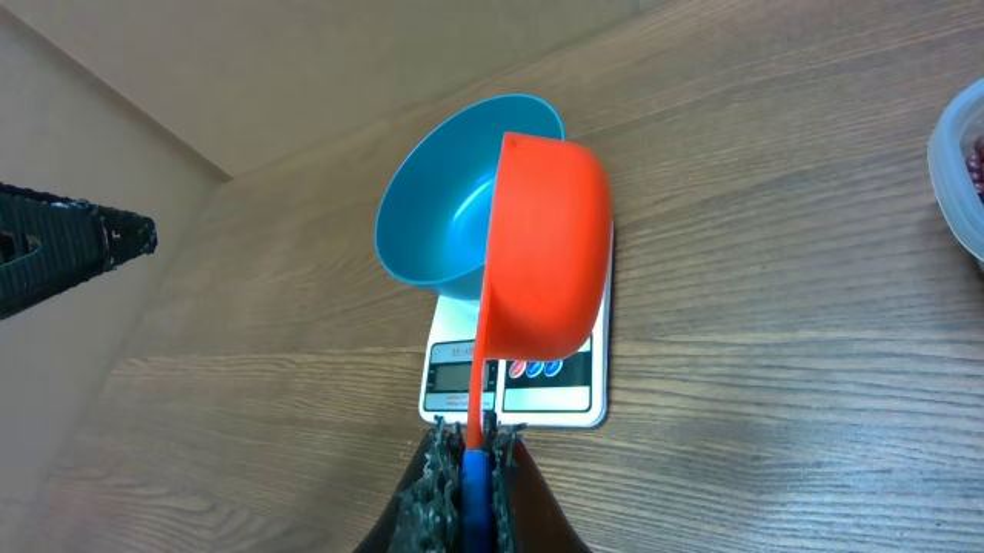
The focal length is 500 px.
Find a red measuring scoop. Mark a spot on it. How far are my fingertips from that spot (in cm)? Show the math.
Where the fingertips would meet: at (486, 456), depth ≈ 9.5 cm
Red measuring scoop: at (548, 251), depth ≈ 11.2 cm
Forward = object depth − fingertip depth = 11.2 − 9.5 = 1.7 cm
Right of the fingertips ≈ 1.4 cm
Down from the fingertips ≈ -4.0 cm
Distance = √(forward² + right² + down²) = √(1.7² + 1.4² + (-4.0)²) = 4.6 cm
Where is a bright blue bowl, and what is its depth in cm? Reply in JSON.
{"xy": [432, 217], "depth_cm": 43.8}
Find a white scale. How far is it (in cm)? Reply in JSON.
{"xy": [541, 392], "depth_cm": 34.2}
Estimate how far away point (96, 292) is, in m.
0.822
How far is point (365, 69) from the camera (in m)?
0.670
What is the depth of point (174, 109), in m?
0.826
